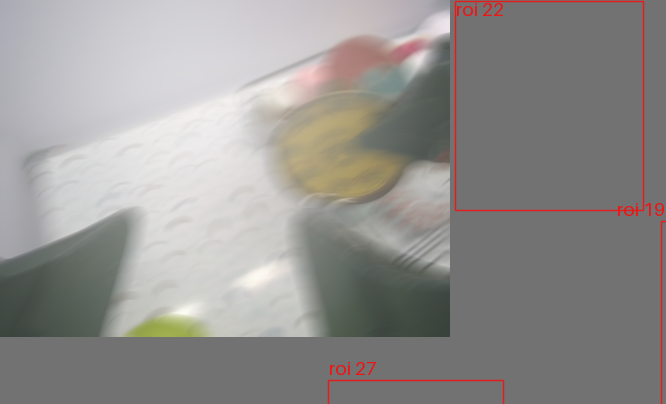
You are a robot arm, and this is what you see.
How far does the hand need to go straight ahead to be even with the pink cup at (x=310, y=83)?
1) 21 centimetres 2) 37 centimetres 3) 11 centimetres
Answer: 2
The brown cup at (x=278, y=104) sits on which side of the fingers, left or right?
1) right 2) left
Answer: 1
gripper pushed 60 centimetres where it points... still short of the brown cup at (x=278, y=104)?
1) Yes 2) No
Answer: 2
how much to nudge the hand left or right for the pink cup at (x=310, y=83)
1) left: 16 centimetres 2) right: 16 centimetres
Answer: 2
